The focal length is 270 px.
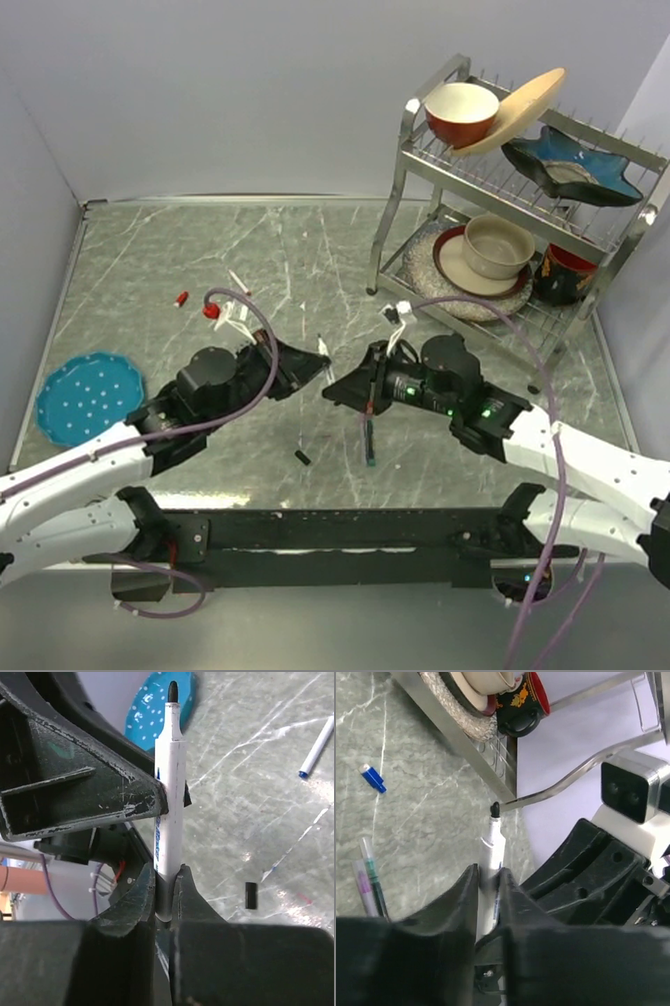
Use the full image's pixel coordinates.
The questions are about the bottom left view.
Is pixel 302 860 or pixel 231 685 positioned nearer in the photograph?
pixel 302 860

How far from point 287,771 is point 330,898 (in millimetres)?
153

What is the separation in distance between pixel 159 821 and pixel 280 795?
24.8 cm

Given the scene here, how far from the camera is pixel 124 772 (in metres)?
0.11

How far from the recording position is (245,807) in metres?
0.35

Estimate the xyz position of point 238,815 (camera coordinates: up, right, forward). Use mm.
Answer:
(31, 94, 355)

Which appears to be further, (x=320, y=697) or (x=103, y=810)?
(x=320, y=697)

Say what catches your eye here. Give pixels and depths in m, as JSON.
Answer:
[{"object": "blue-tipped pen", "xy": [319, 742], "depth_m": 0.293}, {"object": "black cap", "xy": [251, 895], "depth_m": 0.312}]

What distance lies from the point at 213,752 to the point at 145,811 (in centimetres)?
33.9

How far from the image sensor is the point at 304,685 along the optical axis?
32.8 cm

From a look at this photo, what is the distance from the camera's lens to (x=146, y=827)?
1.628 ft

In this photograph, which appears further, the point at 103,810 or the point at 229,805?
the point at 229,805

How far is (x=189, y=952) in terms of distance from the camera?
3.2cm

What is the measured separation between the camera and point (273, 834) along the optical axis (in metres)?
0.31

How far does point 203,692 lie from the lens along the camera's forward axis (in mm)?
469

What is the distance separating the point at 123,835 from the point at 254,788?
26.4 cm

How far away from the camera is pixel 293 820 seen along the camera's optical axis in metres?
0.30

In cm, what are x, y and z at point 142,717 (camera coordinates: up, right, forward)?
(25.7, -5.1, 57.9)
